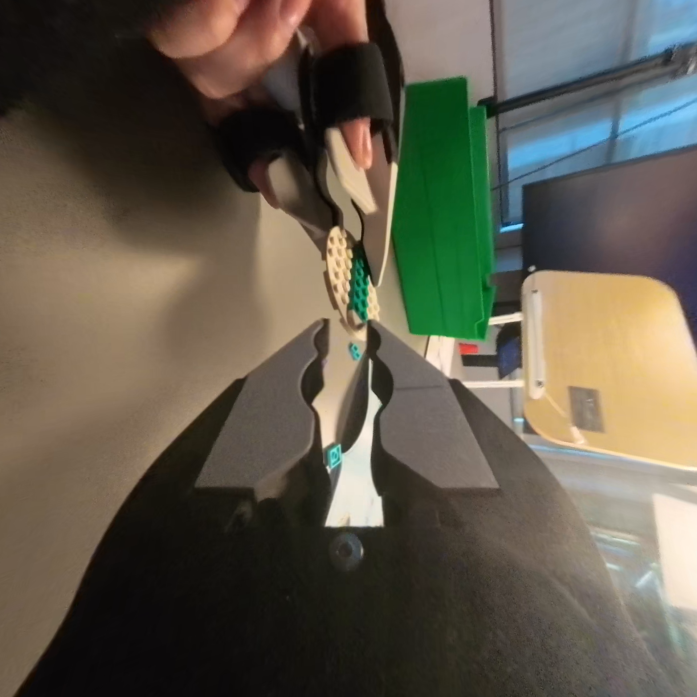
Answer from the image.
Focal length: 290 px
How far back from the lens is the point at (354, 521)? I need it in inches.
11.1 in
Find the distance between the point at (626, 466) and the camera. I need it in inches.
159.6 in
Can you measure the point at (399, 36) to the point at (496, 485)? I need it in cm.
287.0 cm
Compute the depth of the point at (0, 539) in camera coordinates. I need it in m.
0.093 m
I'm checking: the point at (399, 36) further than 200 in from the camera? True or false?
False
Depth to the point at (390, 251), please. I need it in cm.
37.7 cm
